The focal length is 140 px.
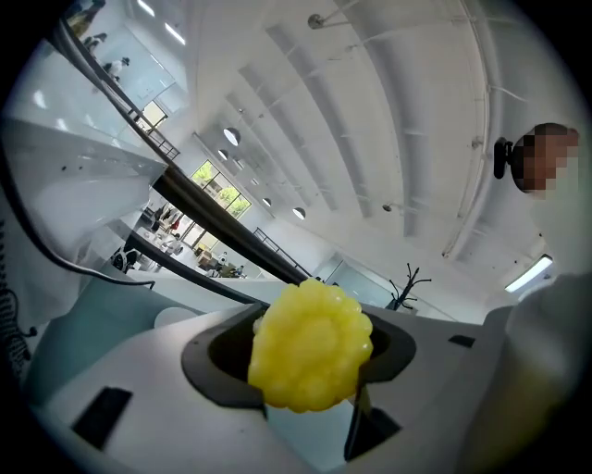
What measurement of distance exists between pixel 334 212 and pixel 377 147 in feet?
11.27

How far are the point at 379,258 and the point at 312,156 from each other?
3728 mm

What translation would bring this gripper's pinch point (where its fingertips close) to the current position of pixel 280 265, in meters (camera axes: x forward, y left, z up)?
(0.436, 0.075, -0.065)

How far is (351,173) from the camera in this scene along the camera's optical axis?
11.039ft

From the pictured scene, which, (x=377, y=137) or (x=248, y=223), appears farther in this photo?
(x=248, y=223)

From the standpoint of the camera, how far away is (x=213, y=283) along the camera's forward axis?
1.429 feet

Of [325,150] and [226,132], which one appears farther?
[325,150]

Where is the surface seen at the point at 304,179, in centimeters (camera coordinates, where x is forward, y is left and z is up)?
(507.9, -27.1, 214.5)

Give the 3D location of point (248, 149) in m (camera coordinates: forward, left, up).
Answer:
(5.561, 2.233, 3.907)

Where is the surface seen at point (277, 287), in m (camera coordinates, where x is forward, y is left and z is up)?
(2.604, 0.382, -1.010)

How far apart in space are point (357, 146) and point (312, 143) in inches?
55.62

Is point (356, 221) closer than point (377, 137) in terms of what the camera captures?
No

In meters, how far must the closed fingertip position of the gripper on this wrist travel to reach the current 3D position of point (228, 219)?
0.35

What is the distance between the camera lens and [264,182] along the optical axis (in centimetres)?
680.3

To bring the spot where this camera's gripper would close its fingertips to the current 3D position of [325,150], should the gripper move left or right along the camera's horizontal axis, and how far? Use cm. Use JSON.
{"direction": "right", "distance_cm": 74.0}

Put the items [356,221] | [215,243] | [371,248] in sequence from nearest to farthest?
[371,248] → [356,221] → [215,243]

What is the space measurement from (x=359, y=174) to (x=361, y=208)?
1249mm

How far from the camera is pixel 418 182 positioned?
2151 mm

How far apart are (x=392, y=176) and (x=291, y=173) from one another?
387.1 centimetres

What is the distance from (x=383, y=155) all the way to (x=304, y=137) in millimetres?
2256

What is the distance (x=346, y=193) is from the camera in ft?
14.28

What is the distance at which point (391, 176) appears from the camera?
101.84 inches

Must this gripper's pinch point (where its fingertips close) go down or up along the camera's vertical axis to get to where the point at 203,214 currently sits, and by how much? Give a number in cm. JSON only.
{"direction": "up", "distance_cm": 11.1}

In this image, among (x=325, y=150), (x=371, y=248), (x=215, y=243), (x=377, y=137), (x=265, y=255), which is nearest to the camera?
(x=265, y=255)

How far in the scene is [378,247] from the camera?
155.84 inches

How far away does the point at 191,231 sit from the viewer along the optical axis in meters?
6.28

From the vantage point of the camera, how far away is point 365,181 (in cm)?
337.9
